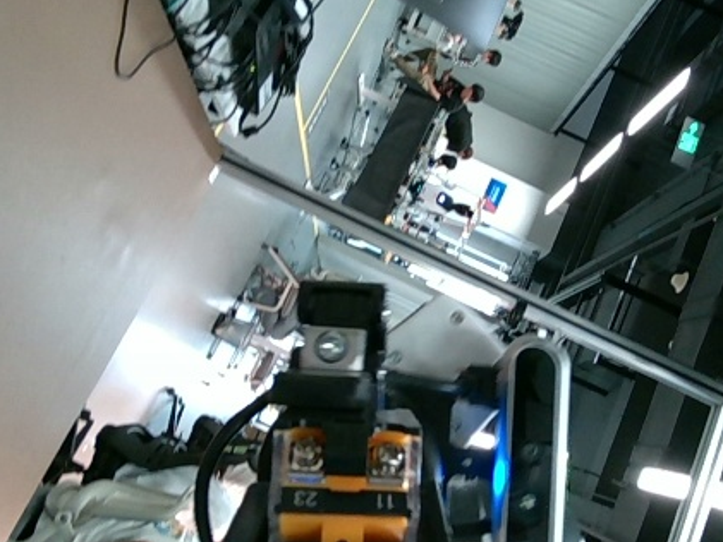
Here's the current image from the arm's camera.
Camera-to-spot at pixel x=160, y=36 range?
92.8 cm
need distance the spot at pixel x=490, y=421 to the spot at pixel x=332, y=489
19.5 cm
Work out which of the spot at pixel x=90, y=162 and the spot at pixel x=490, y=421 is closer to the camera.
the spot at pixel x=490, y=421
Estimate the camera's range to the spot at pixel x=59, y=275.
96.3 cm
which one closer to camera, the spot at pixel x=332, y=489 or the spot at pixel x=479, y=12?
the spot at pixel x=332, y=489
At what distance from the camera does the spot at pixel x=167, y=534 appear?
212.2 cm
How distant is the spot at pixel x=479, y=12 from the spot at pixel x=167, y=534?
182.0 cm
